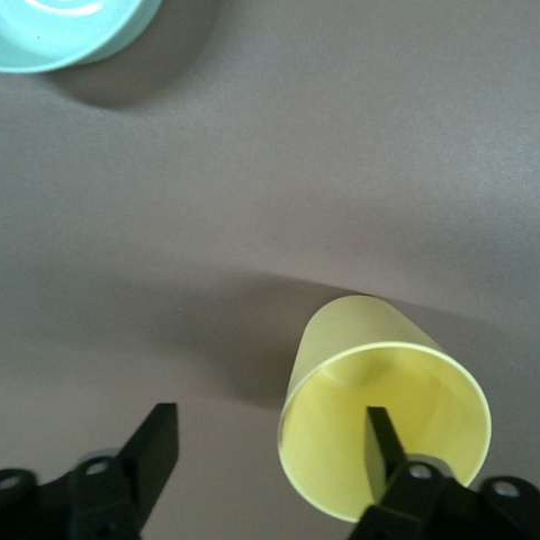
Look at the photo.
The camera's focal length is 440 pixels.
distance gripper fingertips→the bowl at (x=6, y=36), in mm? Roughly is fine.
Around 202 mm
